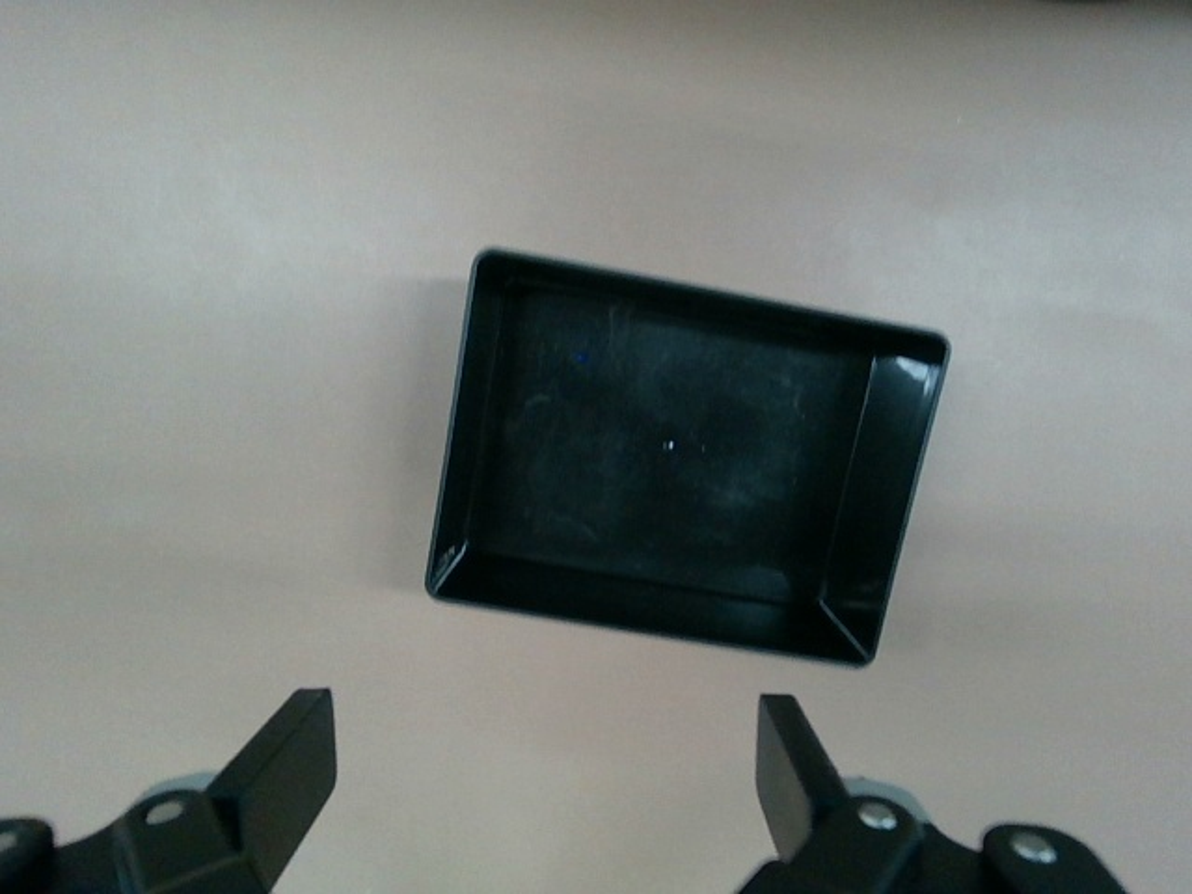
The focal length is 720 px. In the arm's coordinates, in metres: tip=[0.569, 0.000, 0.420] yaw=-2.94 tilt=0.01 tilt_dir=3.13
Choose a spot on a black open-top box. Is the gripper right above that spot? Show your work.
Black open-top box: pixel (680, 460)
Where the gripper would land: (578, 462)
Error right in the picture ~ 0.084 m
Error up in the picture ~ 0.000 m
Picture right, in the arm's axes = (cos(yaw), sin(yaw)) = (cos(-2.94), sin(-2.94)) = (-0.980, -0.200)
Picture up, in the arm's axes = (-sin(yaw), cos(yaw)) = (0.200, -0.980)
Move = error right * picture right + error up * picture up = 0.084 * (-0.980, -0.200) + 0.000 * (0.200, -0.980) = (-0.082, -0.017) m
Target = tip + move = (0.569, 0.000) + (-0.082, -0.017) = (0.487, -0.017) m
Distance to move = sqrt((-0.082)**2 + (-0.017)**2) = 0.084 m
Lined up (within 0.02 m)? 0.084 >= 0.02, so no
